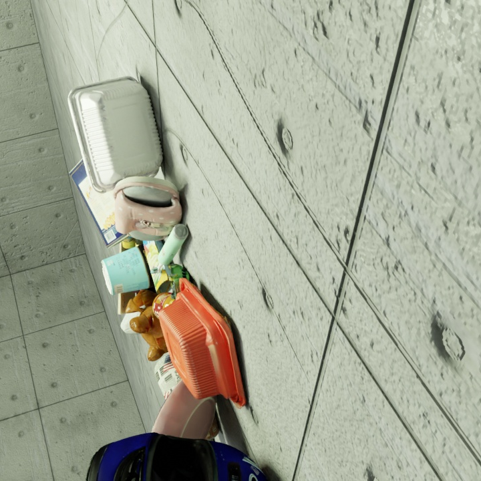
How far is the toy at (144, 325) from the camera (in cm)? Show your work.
Endpoints: (140, 290), (153, 361)
True span ~ 15.9 cm
Span in pixels = sqrt((153 - 140)**2 + (361 - 290)**2) = 72 px
Focal length ~ 610 px
Depth = focal length * true span / span in pixels = 610 * 15.9 / 72 = 134.7 cm
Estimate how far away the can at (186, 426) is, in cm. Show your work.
Endpoints: (208, 398), (208, 440)
True span ~ 8.0 cm
Span in pixels = 440 - 398 = 42 px
Depth = focal length * true span / span in pixels = 610 * 8.0 / 42 = 116.2 cm
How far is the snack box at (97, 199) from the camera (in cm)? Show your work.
Endpoints: (79, 161), (120, 241)
True span ~ 17.9 cm
Span in pixels = sqrt((120 - 79)**2 + (241 - 161)**2) = 90 px
Depth = focal length * true span / span in pixels = 610 * 17.9 / 90 = 121.3 cm
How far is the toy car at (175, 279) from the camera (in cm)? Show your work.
Endpoints: (173, 263), (174, 299)
True span ~ 6.2 cm
Span in pixels = sqrt((174 - 173)**2 + (299 - 263)**2) = 36 px
Depth = focal length * true span / span in pixels = 610 * 6.2 / 36 = 105.1 cm
